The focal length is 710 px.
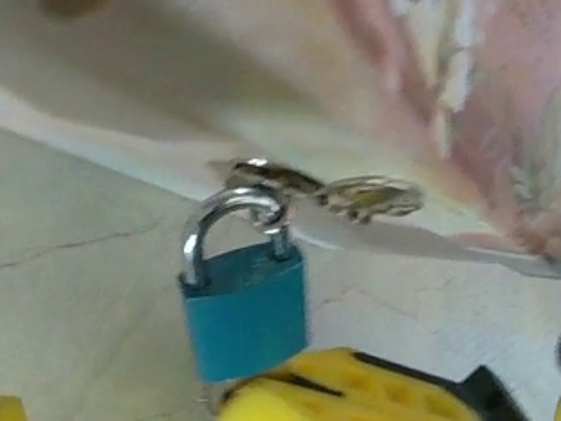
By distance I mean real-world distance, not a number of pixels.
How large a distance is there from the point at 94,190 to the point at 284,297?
57 mm

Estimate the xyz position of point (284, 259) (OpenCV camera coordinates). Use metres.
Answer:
(0.001, 0.009, 0.140)

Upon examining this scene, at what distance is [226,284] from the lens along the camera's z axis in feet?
0.443

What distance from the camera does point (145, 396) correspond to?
18.6cm

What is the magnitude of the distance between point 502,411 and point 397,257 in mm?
107

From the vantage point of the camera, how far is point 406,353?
1.046 ft

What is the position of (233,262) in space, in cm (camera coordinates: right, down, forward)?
(-0.9, 1.0, 14.1)

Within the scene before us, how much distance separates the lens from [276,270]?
0.450ft

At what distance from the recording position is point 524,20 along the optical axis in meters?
0.153

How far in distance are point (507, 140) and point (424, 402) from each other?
0.071 metres

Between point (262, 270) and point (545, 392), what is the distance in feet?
1.476

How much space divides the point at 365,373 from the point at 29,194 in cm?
9.0

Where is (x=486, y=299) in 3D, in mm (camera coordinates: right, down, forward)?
(116, 49, 403)

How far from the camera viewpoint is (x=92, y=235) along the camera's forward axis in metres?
0.168

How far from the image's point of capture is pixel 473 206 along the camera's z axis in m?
0.138

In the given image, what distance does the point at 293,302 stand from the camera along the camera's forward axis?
0.141 metres

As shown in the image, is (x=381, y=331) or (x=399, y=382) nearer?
(x=399, y=382)

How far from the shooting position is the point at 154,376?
0.617 ft

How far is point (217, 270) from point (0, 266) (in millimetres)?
47
